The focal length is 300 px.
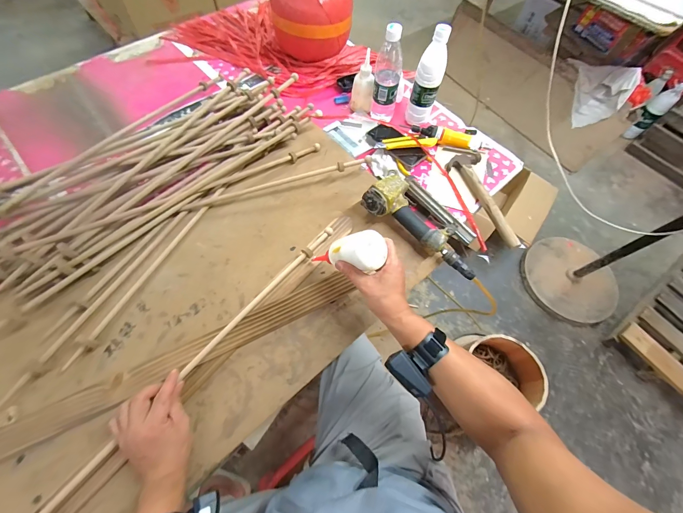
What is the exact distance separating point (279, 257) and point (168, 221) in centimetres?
24.4

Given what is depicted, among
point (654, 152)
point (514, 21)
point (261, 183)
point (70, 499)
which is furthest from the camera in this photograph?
point (514, 21)

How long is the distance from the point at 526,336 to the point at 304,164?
1059mm

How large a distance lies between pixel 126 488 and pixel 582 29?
220.6cm

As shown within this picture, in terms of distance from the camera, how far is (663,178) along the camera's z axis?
1.438 meters

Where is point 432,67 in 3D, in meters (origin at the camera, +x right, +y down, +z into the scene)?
(0.204, -0.422, 0.662)

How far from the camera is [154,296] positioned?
56.7 centimetres

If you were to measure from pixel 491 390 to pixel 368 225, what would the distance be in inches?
15.57

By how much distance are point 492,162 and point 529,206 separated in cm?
58.9

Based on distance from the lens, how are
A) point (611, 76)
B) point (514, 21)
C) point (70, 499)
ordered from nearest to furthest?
point (70, 499) → point (611, 76) → point (514, 21)

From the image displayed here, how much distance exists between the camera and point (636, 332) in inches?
42.82

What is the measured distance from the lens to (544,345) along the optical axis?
1132mm

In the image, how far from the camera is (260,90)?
743 millimetres

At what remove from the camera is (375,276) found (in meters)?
0.478

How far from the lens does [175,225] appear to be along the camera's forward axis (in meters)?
0.622

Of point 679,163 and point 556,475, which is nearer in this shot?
point 556,475

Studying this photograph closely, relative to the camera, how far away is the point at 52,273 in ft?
1.743

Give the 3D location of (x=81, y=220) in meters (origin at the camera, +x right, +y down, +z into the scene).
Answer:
(-0.506, -0.070, 0.576)

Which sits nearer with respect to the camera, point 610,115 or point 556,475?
point 556,475

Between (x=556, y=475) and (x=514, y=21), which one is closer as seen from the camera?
(x=556, y=475)

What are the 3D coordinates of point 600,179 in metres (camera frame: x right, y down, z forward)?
(1.331, -0.396, 1.520)

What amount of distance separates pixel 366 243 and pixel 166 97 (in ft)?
2.513

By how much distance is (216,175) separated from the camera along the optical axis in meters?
0.672
